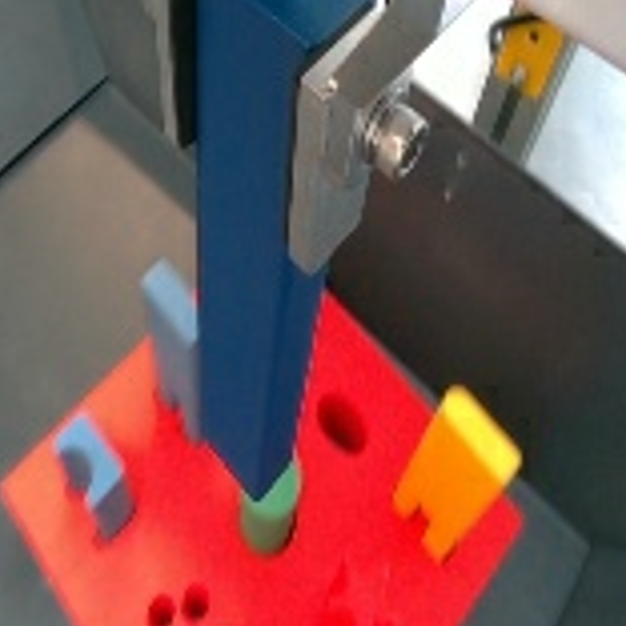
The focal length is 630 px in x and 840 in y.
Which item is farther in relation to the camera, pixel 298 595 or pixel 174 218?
pixel 174 218

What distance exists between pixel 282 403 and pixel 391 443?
0.217 m

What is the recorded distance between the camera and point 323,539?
0.383m

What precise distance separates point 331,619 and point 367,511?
0.071 m

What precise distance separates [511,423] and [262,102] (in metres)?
0.369

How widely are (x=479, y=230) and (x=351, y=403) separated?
118 millimetres

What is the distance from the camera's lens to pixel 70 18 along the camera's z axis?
546mm

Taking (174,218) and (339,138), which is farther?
(174,218)

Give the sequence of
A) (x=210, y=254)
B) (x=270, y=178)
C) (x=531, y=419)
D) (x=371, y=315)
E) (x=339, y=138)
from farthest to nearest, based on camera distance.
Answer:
(x=371, y=315) > (x=531, y=419) > (x=210, y=254) > (x=270, y=178) > (x=339, y=138)

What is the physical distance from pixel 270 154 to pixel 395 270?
338mm

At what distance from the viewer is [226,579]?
0.365 m

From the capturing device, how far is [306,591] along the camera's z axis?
0.370 meters

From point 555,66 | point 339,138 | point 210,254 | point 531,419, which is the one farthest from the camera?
point 531,419

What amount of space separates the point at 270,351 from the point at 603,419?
307 millimetres

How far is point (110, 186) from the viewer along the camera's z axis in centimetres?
52.6

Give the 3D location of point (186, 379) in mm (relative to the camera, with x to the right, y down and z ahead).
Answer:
(-70, 27, 341)

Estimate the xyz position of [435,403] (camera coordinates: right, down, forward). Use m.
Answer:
(0.090, 0.050, 0.485)

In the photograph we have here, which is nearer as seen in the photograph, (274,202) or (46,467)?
(274,202)

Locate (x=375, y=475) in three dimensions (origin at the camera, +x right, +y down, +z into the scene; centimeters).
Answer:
(3.8, 7.6, 40.3)

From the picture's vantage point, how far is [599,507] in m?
0.441

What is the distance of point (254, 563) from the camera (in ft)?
1.219

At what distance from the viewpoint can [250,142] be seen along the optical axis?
0.141m

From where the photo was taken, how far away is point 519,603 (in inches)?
17.13
